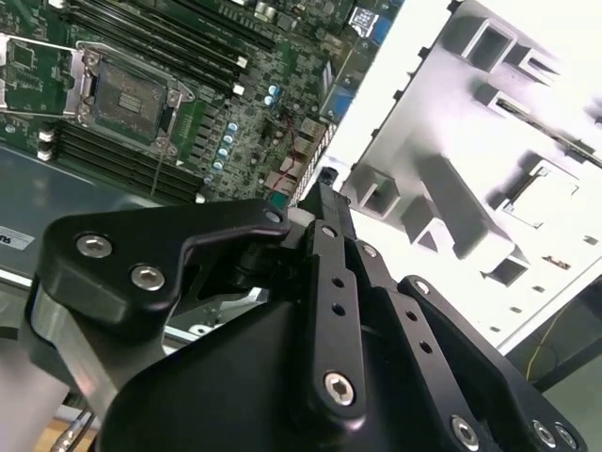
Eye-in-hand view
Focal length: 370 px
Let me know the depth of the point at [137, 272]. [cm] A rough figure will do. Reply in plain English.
The depth is 7 centimetres.
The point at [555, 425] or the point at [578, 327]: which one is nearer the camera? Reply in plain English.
The point at [555, 425] is closer.
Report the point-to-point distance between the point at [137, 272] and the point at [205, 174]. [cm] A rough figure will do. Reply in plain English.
My estimate is 31 centimetres.
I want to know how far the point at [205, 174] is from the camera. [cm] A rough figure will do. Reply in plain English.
Somewhere near 37 centimetres.
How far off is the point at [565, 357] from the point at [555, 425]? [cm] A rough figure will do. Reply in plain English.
Around 211 centimetres.
